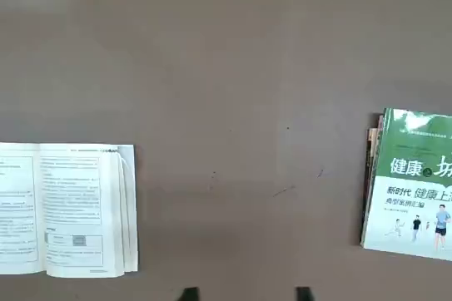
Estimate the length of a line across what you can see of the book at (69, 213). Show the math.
True size ≈ 24.0 cm
Edges: (69, 144), (69, 277)
Size in the image = 277 − 144 = 133 px
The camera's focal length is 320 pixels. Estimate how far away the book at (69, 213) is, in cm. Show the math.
Distance from the camera = focal length × true size ÷ size in the image = 320 × 24.0 ÷ 133 = 57.7 cm
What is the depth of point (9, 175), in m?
0.564
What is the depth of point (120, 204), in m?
0.575
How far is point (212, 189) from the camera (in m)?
0.590
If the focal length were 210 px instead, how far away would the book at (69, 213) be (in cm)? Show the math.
Distance from the camera = focal length × true size ÷ size in the image = 210 × 24.0 ÷ 133 = 37.9 cm
